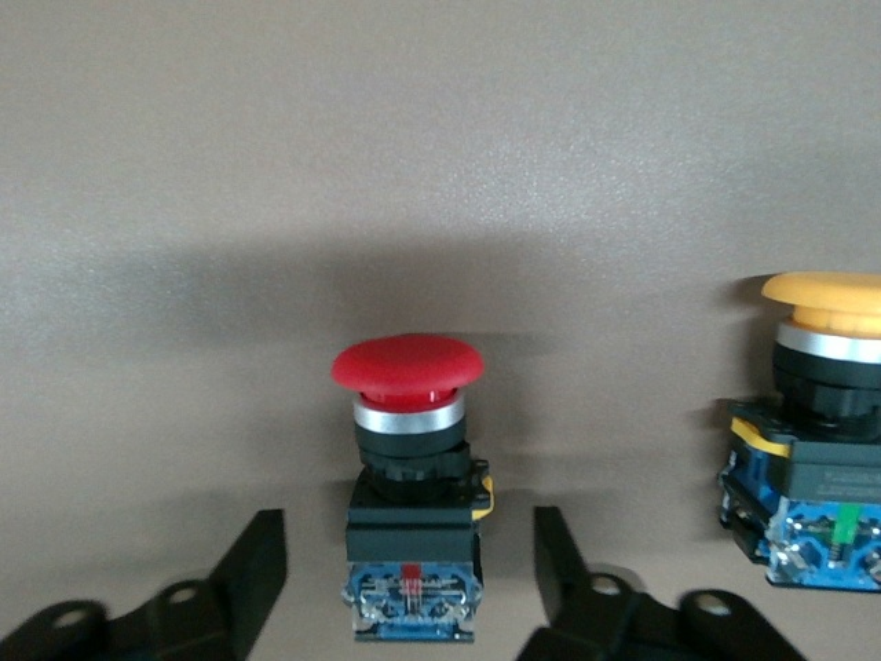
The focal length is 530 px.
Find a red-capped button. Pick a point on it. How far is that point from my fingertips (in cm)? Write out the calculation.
Where the fingertips would meet: at (408, 526), depth ≈ 16.4 cm
Red-capped button: at (405, 372), depth ≈ 12.8 cm
Ahead = object depth - fingertip depth = 12.8 - 16.4 = -3.6 cm
Right of the fingertips ≈ 0.2 cm
Down from the fingertips ≈ -5.0 cm
Straight-line distance = sqrt(ahead^2 + right^2 + down^2) = sqrt((-3.6)^2 + 0.2^2 + (-5.0)^2) = 6.2 cm
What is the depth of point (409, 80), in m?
0.142
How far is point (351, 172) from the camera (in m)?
0.146
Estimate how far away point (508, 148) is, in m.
0.143
